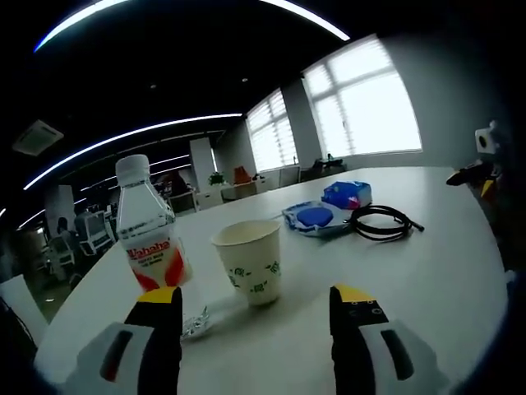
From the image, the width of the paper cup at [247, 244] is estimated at 6 centimetres.
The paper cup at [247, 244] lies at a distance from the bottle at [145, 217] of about 9 centimetres.
